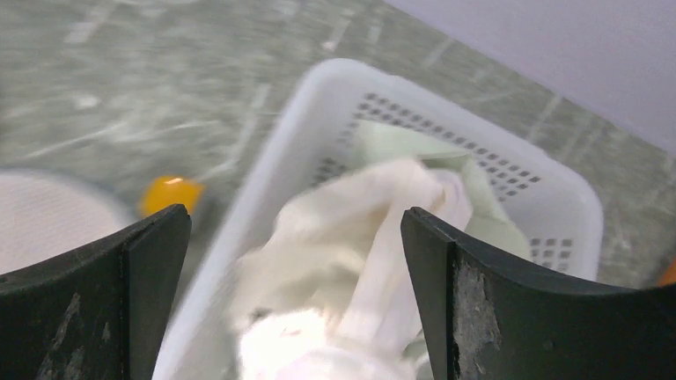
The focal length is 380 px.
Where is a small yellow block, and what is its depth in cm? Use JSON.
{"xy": [174, 190], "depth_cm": 33.0}
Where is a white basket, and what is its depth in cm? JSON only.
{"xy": [345, 93], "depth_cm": 30.4}
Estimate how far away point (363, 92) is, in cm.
29.9
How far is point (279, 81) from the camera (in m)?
0.399
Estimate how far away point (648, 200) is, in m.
0.444
